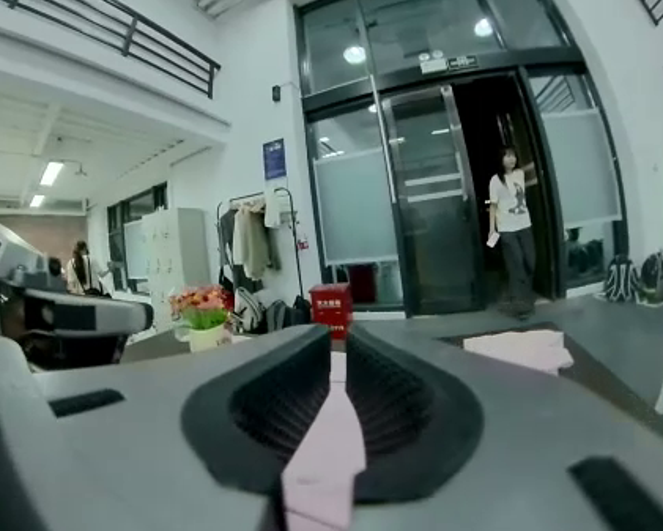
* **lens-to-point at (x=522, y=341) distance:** 0.40 meters
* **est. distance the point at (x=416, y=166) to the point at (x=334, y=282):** 1.64 meters
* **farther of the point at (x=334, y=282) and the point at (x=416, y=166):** the point at (x=334, y=282)
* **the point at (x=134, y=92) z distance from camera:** 1.46 meters
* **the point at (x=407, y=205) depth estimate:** 2.34 meters
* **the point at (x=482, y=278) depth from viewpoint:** 2.20 meters
